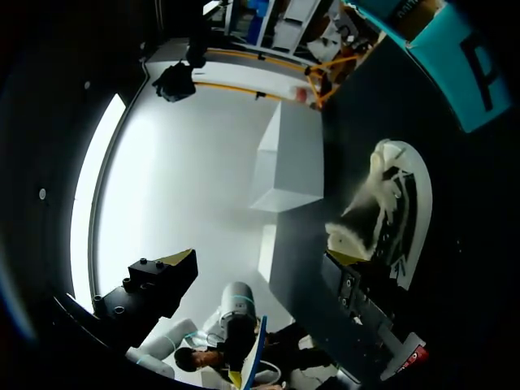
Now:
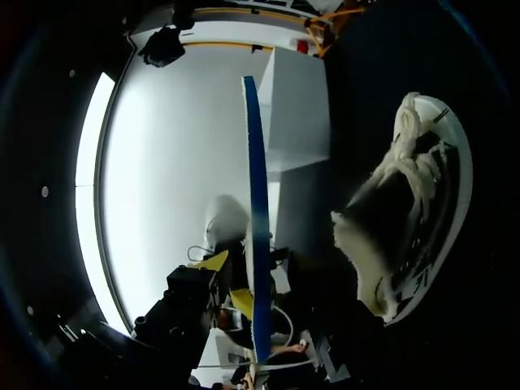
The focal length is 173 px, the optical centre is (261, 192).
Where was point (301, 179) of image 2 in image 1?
[297, 217]
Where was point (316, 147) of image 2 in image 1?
[311, 189]
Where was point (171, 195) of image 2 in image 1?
[167, 228]
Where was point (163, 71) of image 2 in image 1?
[174, 107]
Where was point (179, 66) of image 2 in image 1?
[190, 104]
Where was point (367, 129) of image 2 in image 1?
[353, 171]
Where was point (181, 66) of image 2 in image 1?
[191, 104]
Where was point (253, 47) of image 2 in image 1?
[258, 94]
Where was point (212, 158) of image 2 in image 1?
[211, 197]
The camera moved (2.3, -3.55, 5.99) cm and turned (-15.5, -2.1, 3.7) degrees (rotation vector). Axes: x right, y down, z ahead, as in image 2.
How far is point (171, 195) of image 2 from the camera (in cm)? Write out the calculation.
Same point in image 1: (167, 228)
Lens distortion: too large to triangulate
Estimated depth ≈ 147.3 cm
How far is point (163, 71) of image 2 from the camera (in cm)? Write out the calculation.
Same point in image 1: (174, 107)
Lens distortion: too large to triangulate
Estimated depth ≈ 132.5 cm
